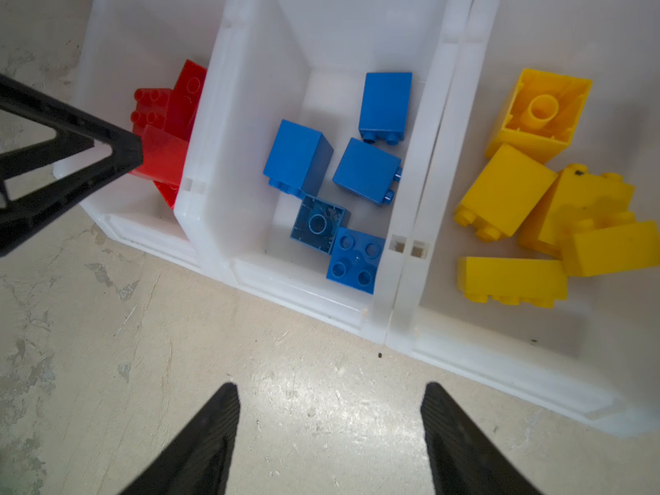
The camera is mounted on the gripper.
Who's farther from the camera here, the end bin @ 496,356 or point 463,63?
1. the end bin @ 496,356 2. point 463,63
1
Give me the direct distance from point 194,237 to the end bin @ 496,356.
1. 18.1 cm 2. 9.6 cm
1
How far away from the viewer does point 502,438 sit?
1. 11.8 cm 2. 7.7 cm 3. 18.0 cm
3
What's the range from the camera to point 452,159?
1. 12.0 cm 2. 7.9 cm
1
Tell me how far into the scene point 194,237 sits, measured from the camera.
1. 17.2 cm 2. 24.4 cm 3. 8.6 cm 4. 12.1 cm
1
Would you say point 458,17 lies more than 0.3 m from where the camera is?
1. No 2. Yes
1
